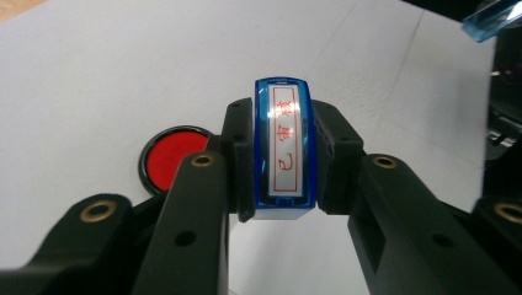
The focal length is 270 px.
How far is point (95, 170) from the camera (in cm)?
20.9
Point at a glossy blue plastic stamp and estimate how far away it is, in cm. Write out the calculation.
Position in the image: (283, 124)
Opposite edges: (285, 78), (285, 218)
Size in the image = 218 - 78 = 140 px
True size ~ 5.6 cm
Distance = focal length * true size / size in the image = 270 * 5.6 / 140 = 10.8 cm
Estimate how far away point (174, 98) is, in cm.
25.5
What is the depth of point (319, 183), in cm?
9.5
